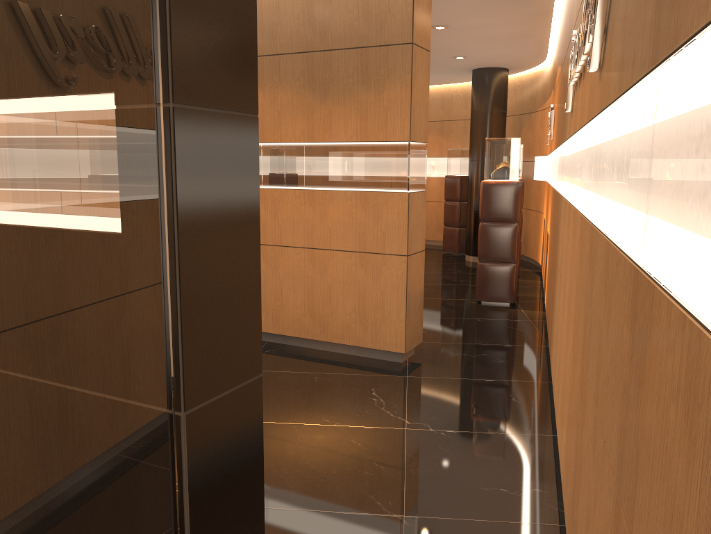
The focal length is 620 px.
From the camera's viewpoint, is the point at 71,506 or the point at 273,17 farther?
the point at 273,17

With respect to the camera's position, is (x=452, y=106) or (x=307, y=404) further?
(x=452, y=106)

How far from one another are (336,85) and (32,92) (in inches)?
161

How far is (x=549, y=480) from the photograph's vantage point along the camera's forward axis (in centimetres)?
330

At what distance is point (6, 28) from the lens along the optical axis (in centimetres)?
116

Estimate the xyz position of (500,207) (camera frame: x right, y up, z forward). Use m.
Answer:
(1.72, 0.70, 7.31)

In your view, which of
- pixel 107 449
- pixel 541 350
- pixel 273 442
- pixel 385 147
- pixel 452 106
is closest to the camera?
pixel 107 449

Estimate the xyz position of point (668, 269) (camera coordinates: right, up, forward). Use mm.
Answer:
(523, -4, 1027)

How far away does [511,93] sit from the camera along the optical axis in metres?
11.3

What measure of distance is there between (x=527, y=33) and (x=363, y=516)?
262 inches

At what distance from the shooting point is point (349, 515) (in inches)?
116

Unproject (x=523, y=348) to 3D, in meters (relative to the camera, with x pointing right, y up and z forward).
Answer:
(1.56, -0.76, 5.71)

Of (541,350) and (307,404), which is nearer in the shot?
(307,404)

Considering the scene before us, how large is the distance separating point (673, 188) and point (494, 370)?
423cm

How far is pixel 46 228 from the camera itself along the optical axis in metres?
1.28

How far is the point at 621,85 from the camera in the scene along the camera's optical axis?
168cm

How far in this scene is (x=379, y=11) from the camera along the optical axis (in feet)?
15.9

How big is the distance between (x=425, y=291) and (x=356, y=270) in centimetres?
317

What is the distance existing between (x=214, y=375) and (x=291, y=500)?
4.74 feet

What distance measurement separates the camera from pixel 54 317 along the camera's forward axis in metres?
1.32

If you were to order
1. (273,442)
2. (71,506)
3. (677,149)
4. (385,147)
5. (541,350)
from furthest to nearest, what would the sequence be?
1. (541,350)
2. (385,147)
3. (273,442)
4. (71,506)
5. (677,149)

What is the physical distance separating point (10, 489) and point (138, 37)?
108 cm

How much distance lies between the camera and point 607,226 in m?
1.87
